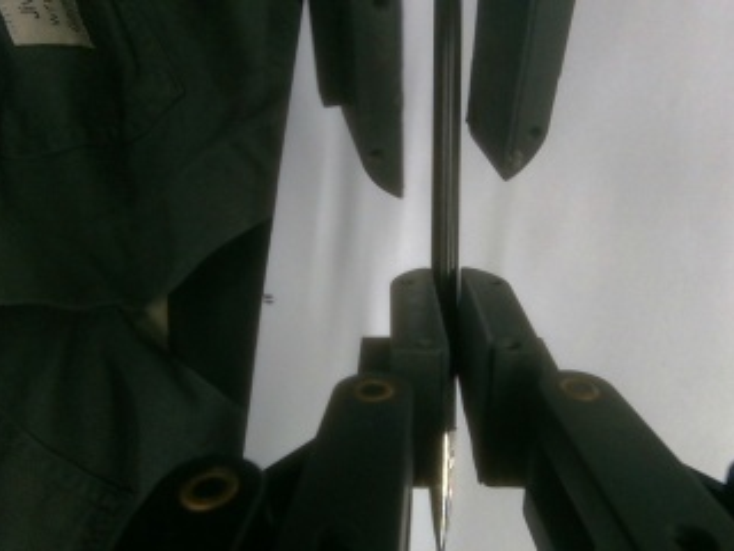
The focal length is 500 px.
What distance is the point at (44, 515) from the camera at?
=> 17.7 cm
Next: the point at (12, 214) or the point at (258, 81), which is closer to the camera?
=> the point at (12, 214)
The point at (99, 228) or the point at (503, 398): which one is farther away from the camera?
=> the point at (99, 228)
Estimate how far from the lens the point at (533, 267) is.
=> 16.5 cm
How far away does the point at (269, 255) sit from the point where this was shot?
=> 15.7 cm
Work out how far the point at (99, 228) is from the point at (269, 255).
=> 6.8 cm
